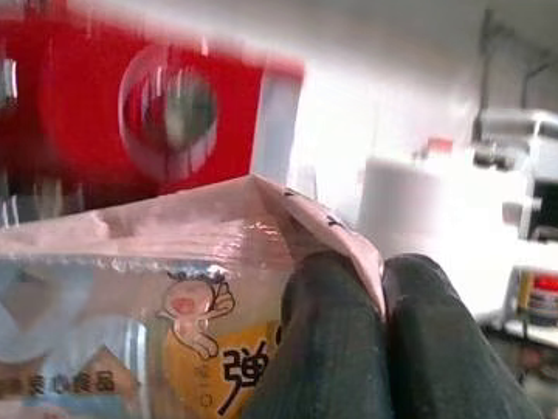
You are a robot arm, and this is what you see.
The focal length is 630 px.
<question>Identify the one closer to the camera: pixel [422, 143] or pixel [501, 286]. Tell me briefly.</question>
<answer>Pixel [501, 286], I think.</answer>
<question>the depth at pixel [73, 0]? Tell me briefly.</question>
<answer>Around 56.5 centimetres.</answer>
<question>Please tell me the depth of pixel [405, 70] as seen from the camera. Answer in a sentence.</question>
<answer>Pixel [405, 70] sits about 92.0 centimetres away.</answer>
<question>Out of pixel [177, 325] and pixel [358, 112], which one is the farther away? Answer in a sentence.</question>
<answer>That's pixel [358, 112].</answer>
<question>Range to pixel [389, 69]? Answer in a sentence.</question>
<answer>Its depth is about 89.6 centimetres.</answer>
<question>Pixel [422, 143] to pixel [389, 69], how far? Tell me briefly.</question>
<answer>~14.3 centimetres</answer>
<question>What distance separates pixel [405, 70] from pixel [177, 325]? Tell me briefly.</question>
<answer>roughly 86.5 centimetres</answer>
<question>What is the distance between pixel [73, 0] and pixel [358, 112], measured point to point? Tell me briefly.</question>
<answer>Estimated: 42.4 centimetres.</answer>
